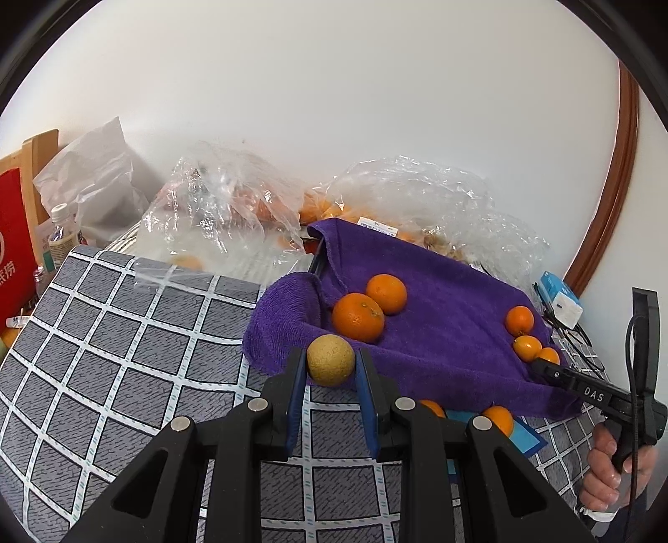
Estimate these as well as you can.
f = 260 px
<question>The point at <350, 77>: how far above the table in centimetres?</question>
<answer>23.8 cm</answer>
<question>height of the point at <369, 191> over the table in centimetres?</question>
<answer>6.2 cm</answer>
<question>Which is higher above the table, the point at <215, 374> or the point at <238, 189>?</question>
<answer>The point at <238, 189></answer>
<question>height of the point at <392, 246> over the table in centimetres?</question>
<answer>2.4 cm</answer>
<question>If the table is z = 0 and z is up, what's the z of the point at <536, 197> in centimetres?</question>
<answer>18.9 cm</answer>
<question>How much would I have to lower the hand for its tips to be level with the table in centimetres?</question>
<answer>4.4 cm</answer>
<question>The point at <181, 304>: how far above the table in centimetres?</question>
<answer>0.0 cm</answer>
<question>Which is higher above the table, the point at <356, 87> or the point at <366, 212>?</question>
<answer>The point at <356, 87></answer>
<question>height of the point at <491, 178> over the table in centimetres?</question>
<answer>16.6 cm</answer>
